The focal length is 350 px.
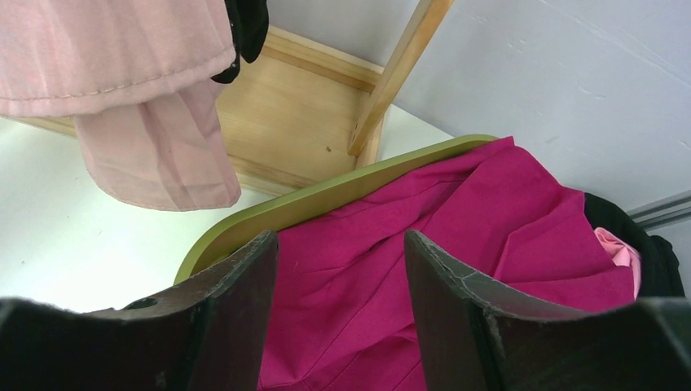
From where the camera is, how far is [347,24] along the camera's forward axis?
0.503m

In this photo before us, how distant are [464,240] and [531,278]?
74mm

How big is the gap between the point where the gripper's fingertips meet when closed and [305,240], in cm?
18.8

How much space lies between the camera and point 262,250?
0.119 metres

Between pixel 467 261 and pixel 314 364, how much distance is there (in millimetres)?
177

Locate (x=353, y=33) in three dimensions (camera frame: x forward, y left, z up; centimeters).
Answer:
(51.1, -1.4, 23.7)

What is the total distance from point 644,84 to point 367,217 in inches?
14.94

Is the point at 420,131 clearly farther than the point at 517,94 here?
Yes

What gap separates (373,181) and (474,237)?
11.9cm

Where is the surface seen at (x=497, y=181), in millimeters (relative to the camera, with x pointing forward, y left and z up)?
(358, -157, 16)

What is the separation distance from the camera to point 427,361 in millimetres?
110

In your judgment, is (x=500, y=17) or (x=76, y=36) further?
(x=500, y=17)

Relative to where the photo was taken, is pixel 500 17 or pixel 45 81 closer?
pixel 45 81

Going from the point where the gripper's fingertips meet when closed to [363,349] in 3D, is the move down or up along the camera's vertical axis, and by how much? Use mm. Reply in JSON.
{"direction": "down", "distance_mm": 112}

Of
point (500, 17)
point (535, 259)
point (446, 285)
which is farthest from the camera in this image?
point (500, 17)

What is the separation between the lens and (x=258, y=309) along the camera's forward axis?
0.113 m

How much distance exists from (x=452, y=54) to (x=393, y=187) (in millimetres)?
243

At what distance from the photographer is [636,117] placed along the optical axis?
1.497ft

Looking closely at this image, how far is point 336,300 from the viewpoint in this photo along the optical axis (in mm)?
309

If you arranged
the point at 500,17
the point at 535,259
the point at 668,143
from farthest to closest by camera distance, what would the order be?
the point at 668,143
the point at 500,17
the point at 535,259

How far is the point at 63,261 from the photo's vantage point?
0.370 meters

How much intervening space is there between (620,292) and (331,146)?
14.53 inches

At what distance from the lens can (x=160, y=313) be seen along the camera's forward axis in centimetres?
6.5

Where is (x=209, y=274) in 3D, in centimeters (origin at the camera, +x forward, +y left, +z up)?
(9.5, 3.6, -2.1)

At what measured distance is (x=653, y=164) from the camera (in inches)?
19.90

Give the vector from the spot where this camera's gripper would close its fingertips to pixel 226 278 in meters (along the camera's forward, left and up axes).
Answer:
(-0.058, 0.029, -0.005)

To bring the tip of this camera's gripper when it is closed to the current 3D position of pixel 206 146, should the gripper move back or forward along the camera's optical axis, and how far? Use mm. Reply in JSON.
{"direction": "forward", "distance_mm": 31}
